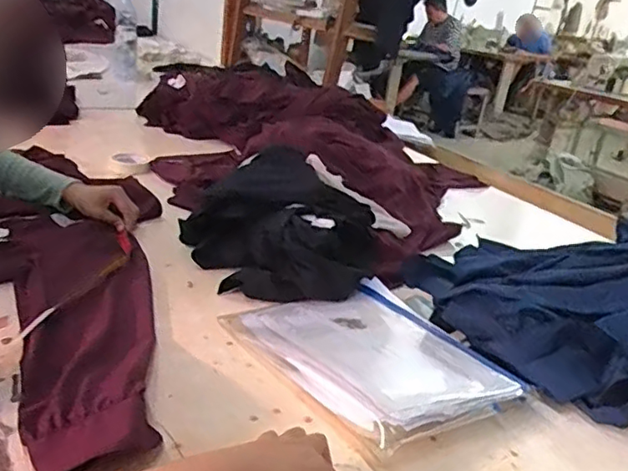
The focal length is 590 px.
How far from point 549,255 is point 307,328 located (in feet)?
1.373

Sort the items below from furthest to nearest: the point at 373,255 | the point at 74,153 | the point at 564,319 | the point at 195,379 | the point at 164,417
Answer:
the point at 74,153
the point at 373,255
the point at 564,319
the point at 195,379
the point at 164,417

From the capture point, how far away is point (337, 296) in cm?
86.6

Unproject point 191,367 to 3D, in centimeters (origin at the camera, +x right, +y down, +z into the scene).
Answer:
(-14.7, 15.9, 70.1)

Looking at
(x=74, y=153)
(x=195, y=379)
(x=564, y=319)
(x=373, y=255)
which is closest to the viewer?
(x=195, y=379)

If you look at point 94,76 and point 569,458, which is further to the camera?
point 94,76

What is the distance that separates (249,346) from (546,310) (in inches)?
15.32

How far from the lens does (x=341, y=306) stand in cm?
84.9

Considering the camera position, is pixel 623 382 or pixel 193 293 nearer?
pixel 623 382

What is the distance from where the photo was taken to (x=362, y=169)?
126.6 centimetres

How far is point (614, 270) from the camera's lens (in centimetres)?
85.6

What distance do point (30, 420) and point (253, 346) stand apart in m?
0.281

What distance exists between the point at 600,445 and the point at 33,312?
2.252ft

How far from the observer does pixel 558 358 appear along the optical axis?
744mm

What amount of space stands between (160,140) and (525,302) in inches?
45.25

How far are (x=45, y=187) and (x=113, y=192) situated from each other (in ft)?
0.433

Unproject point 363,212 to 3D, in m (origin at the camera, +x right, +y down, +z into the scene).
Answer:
(0.081, -0.038, 0.981)

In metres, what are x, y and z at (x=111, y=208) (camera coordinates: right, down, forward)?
(-0.349, -0.047, 0.997)

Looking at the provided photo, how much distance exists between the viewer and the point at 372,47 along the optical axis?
92.50 inches

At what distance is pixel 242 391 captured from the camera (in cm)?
67.7

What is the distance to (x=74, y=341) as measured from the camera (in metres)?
0.694

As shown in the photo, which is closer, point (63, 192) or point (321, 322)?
point (321, 322)

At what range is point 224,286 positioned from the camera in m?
0.864
